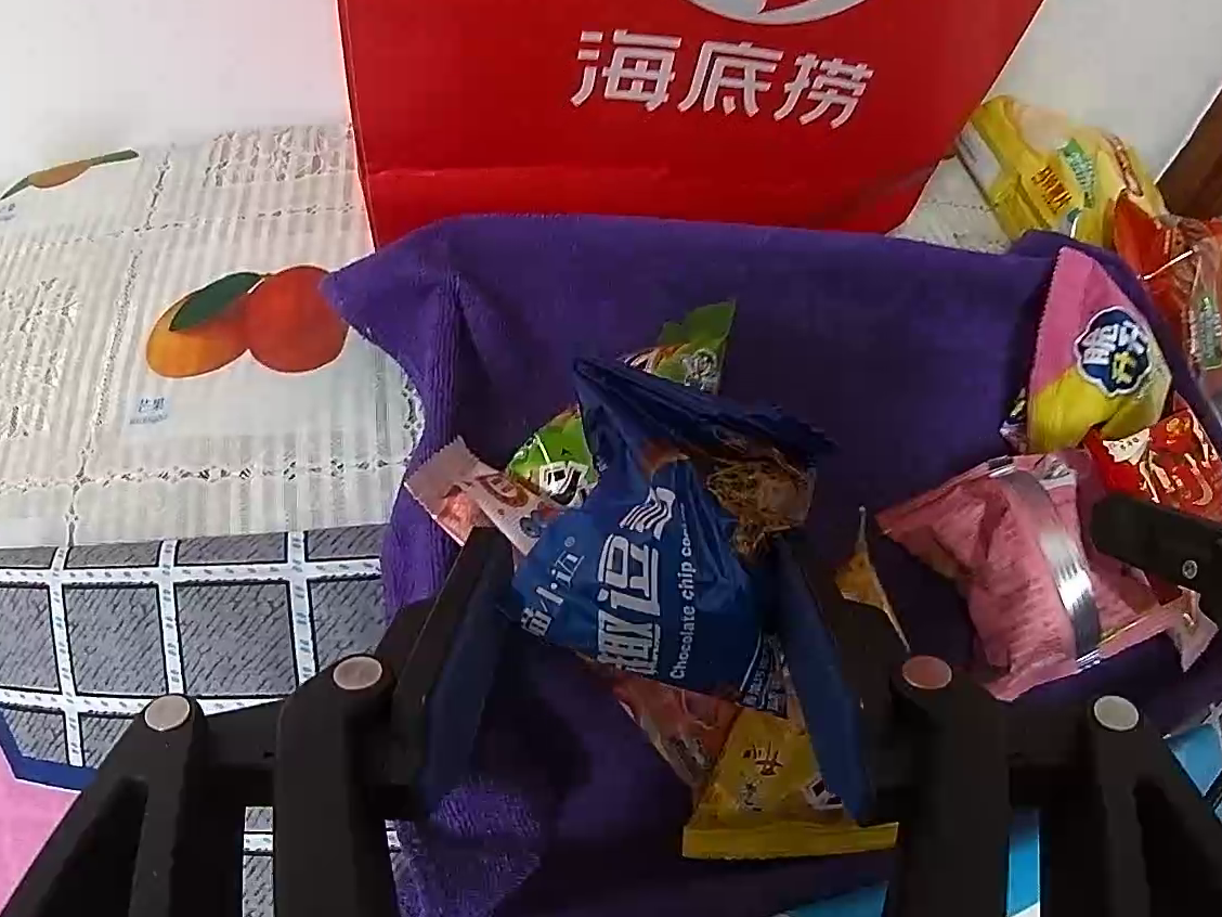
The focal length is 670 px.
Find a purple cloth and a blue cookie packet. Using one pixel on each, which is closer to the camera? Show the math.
Purple cloth: at (888, 344), depth ≈ 25.2 cm
Blue cookie packet: at (636, 579), depth ≈ 10.1 cm
Comparison: 10.1 < 25.2
Closer: blue cookie packet
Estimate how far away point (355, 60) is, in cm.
15.7
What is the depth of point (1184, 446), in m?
0.149
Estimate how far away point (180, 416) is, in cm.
18.7
